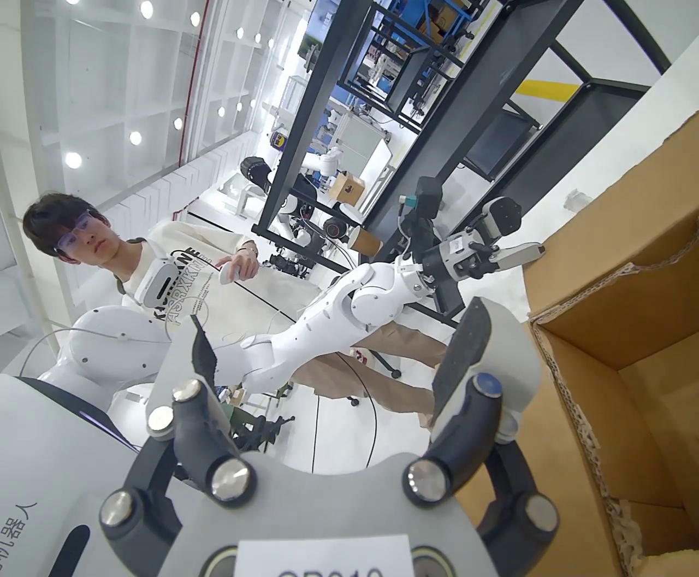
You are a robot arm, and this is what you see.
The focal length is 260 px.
Comparing how far pixel x=538, y=39 and pixel x=276, y=278 are from the camera, the farther is pixel x=276, y=278.
From the box wall near x=612, y=263 to pixel x=529, y=540 it is 24.2 cm.
The scene depth at the box wall near x=612, y=263 is 20.3 cm.
Seen from the camera, pixel x=194, y=279 lies at a depth of 78.4 cm.
The estimated distance from pixel x=194, y=279 to pixel x=538, y=39 is 97.4 cm.
Measured in 3D, the distance from pixel x=276, y=278 to pixel x=167, y=358 is 79.9 cm.
Pixel x=167, y=358 is at a depth of 9.1 cm.
Pixel x=491, y=302 is at a depth of 9.1 cm.
